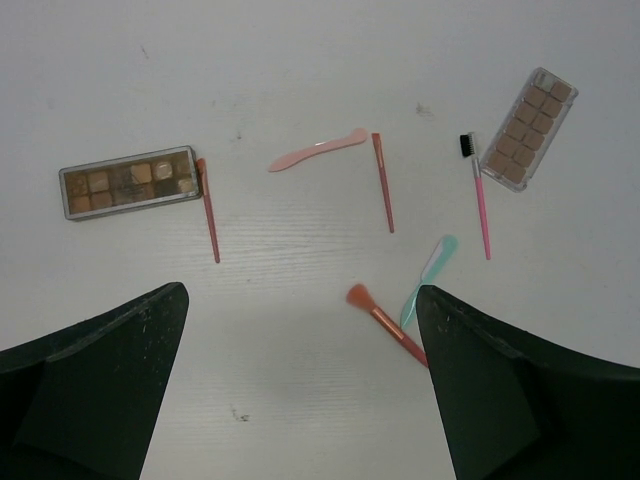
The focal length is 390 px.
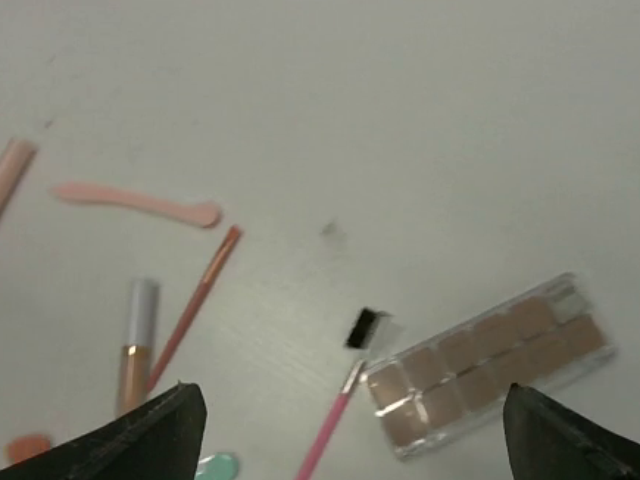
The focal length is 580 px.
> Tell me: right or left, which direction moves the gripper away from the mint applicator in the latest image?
right
